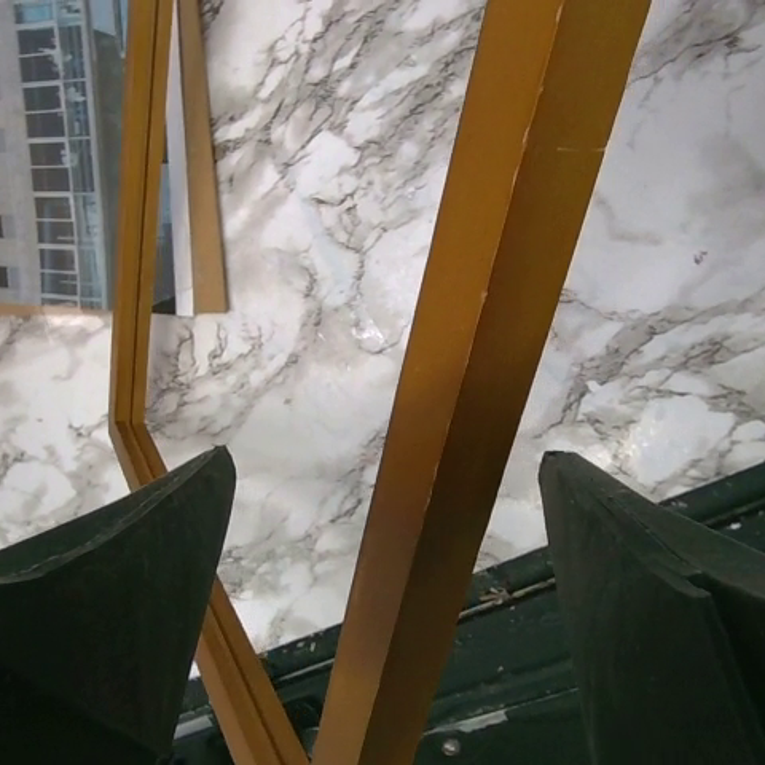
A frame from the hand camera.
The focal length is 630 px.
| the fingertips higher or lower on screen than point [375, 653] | higher |
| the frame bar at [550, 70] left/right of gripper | right |
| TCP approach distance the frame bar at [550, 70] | 2.3 centimeters |
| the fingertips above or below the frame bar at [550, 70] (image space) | below |
